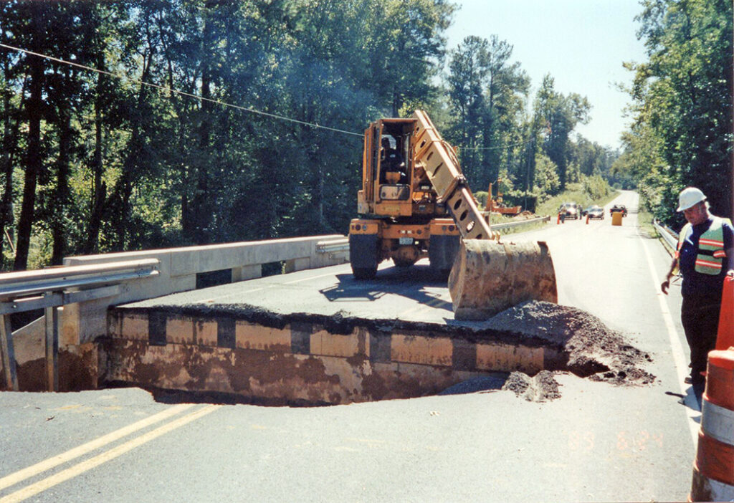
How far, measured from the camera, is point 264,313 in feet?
26.6

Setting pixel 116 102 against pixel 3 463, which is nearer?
pixel 3 463

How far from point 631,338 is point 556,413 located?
305 centimetres

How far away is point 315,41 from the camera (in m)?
37.2

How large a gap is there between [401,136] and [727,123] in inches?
944

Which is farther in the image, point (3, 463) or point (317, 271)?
point (317, 271)

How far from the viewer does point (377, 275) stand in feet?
45.5

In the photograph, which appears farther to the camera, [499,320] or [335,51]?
[335,51]

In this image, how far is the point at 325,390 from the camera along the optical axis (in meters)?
7.71

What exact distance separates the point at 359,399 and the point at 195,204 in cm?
2539

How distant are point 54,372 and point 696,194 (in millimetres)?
7982

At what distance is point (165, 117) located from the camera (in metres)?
28.5

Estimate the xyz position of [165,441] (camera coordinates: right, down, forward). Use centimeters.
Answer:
(-165, 156, 477)

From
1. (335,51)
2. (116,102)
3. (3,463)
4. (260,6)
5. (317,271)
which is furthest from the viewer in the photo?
(335,51)

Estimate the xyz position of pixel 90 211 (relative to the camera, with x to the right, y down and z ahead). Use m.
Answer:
(-12.74, -1.83, 26.78)

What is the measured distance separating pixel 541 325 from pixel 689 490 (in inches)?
133

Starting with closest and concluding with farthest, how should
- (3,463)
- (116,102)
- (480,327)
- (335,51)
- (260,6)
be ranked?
(3,463) < (480,327) < (116,102) < (260,6) < (335,51)

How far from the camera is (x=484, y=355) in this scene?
23.1 feet

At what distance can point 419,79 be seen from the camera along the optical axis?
50.9m

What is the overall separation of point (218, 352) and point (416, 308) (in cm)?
294

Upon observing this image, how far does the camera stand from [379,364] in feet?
24.6

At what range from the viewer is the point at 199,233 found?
102 feet

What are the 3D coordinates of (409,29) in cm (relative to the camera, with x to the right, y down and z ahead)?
(376, -1954, 5116)
